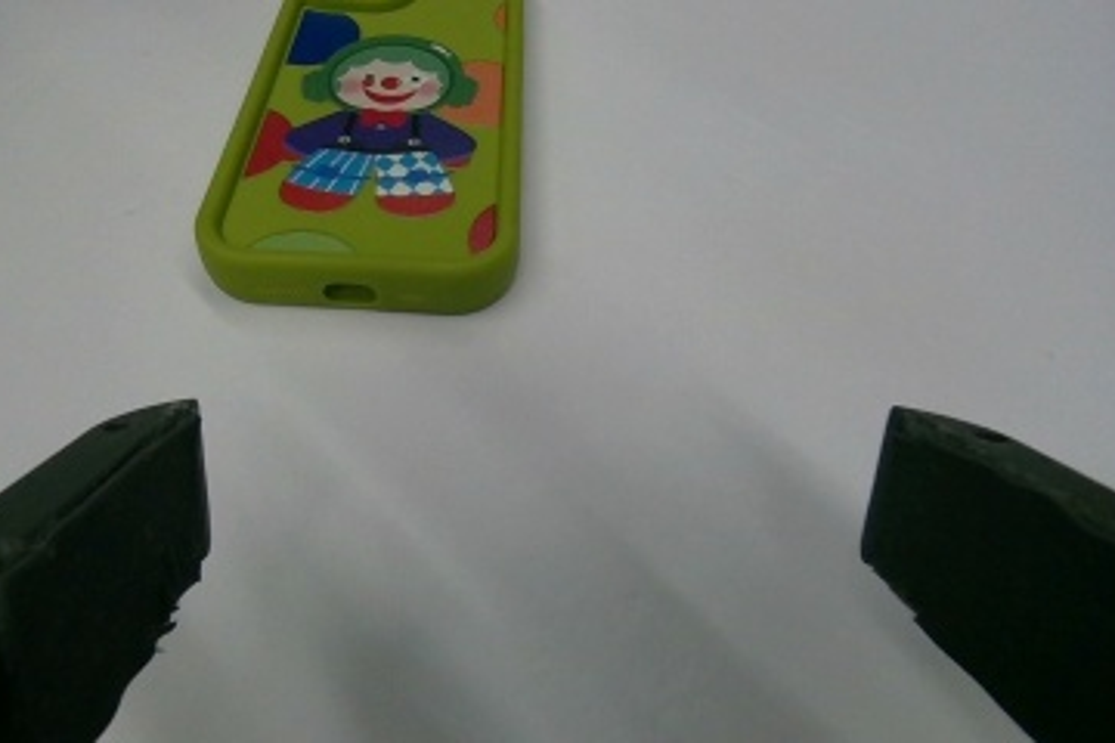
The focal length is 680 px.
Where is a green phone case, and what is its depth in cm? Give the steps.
Position in the image: (360, 208)
Opposite edges: (224, 156), (518, 156)
Apparent size = 518 - 224 = 294 px
Physical size ~ 7.4 cm
Depth = focal length * physical size / apparent size = 680 * 7.4 / 294 = 17.1 cm
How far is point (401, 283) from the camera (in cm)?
15.0
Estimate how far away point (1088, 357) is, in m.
0.149
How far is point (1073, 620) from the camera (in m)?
0.062
